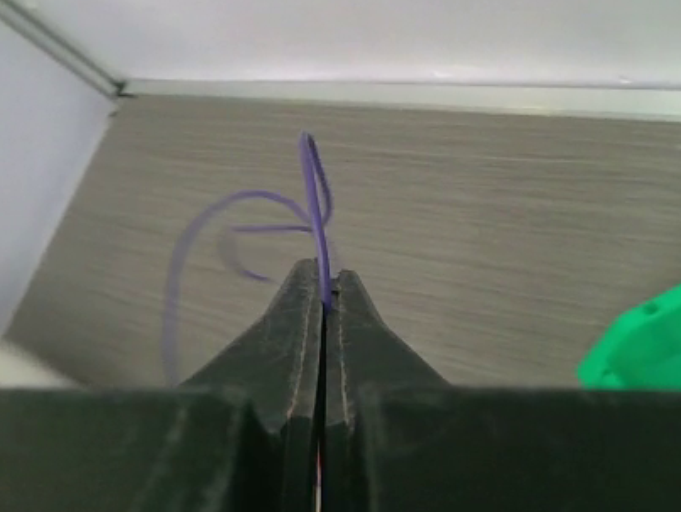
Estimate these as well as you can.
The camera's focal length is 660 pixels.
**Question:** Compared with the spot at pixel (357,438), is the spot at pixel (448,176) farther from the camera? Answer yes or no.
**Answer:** yes

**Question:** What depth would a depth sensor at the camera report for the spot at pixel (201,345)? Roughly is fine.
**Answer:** 610mm

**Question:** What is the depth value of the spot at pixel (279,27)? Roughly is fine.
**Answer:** 615mm

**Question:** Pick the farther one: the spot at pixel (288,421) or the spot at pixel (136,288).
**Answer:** the spot at pixel (136,288)

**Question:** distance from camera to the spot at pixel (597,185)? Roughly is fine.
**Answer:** 477mm

